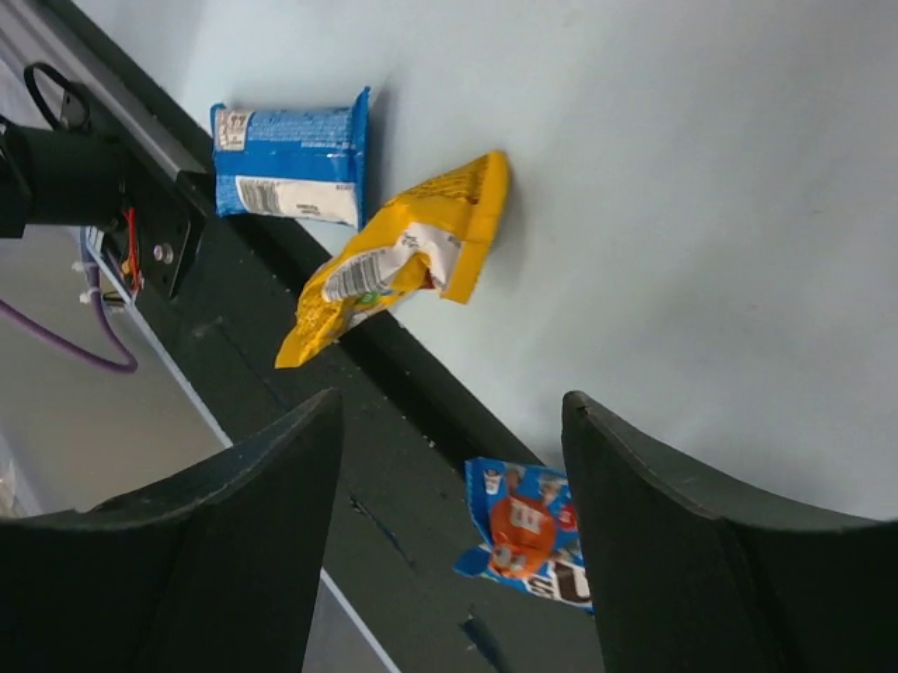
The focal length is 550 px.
<question>Distance the end effector must still advance to draw even with the blue bag @ (x=285, y=161)? Measure in cm.</question>
<answer>approximately 15.9cm</answer>
<question>Would the yellow bag @ (x=431, y=234) remain out ahead of the end effector after it moves 4cm forward? Write 1 for yes and 0 for no.</question>
<answer>1</answer>
<question>lateral delta fingertips to the blue bag @ (x=285, y=161)
Measure in cm.</question>
<answer>left 8.3cm</answer>
<question>From the jaws, how far left or right is the yellow bag @ (x=431, y=234)? Measure in cm.</question>
<answer>left 0.8cm</answer>
